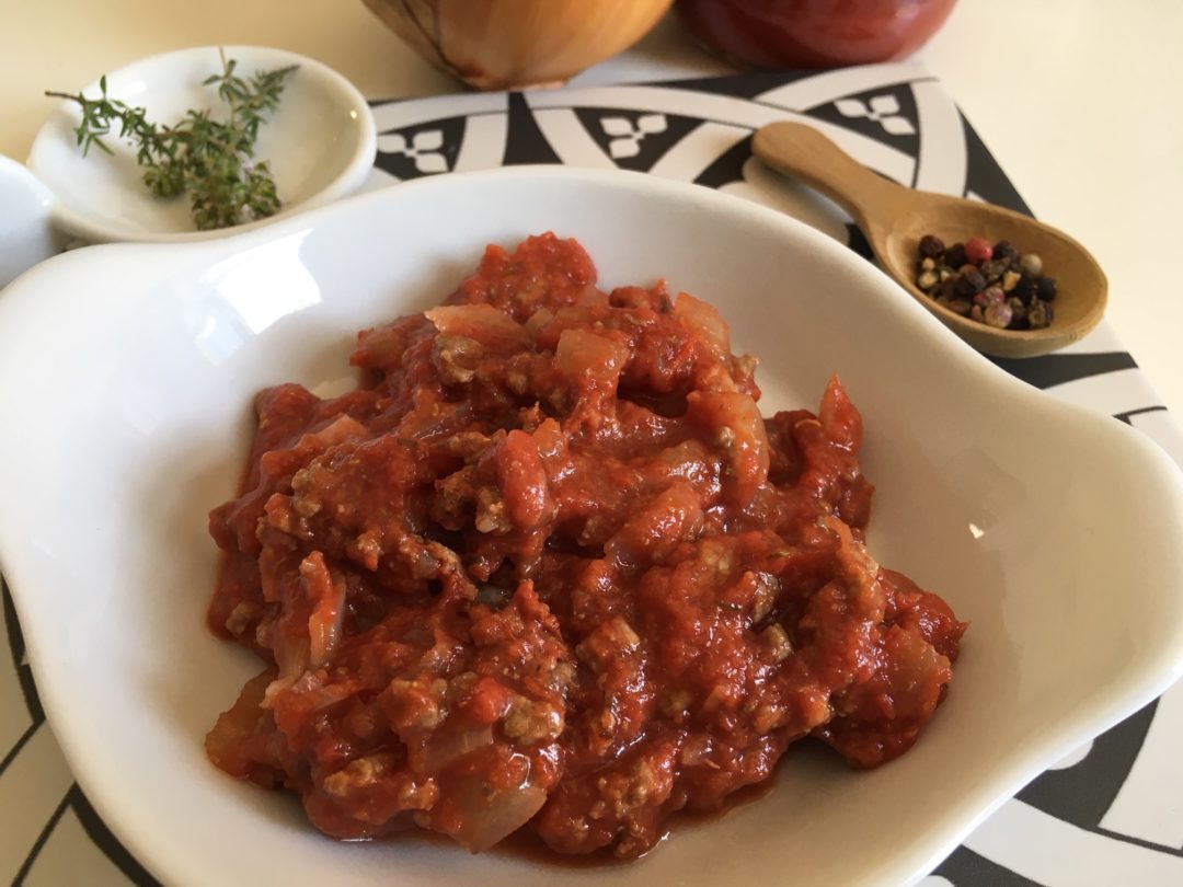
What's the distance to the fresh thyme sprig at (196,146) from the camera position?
309 millimetres
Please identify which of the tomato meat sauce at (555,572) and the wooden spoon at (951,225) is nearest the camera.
the tomato meat sauce
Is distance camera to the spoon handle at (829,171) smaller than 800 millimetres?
yes
